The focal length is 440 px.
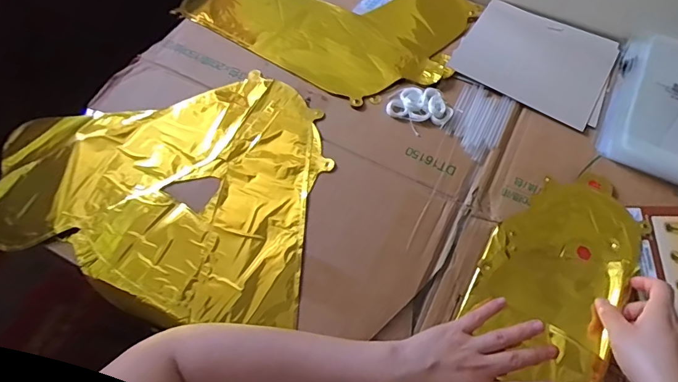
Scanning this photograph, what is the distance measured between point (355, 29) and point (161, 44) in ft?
0.897

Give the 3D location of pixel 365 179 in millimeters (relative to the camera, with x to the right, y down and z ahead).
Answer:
(32, -14, 524)

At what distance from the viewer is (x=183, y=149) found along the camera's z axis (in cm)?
56.8

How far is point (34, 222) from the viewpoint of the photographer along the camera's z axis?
0.560 m

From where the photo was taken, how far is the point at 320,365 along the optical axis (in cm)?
40.8

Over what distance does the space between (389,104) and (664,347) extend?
0.380 metres

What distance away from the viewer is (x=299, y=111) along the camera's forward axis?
0.571 meters

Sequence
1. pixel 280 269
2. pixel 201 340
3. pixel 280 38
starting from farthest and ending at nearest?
pixel 280 38
pixel 280 269
pixel 201 340

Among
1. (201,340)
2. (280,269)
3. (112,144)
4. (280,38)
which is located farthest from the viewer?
(280,38)

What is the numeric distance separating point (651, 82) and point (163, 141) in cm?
62.9

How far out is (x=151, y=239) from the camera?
1.717 ft

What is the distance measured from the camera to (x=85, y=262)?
51.9 centimetres

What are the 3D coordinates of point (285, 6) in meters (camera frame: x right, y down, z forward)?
(-0.080, -0.279, 0.671)

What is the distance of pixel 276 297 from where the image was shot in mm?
482

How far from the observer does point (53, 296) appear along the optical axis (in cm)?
51.0

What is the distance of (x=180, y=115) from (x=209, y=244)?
181mm

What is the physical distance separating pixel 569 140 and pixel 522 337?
256mm

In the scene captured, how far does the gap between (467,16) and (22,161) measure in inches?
24.42

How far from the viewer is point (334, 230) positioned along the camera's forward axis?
0.503m

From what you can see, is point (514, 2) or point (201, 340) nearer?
point (201, 340)

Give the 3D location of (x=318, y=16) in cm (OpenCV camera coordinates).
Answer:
(-2.9, -25.5, 64.5)

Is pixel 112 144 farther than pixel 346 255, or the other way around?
pixel 112 144

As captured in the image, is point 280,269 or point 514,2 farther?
point 514,2
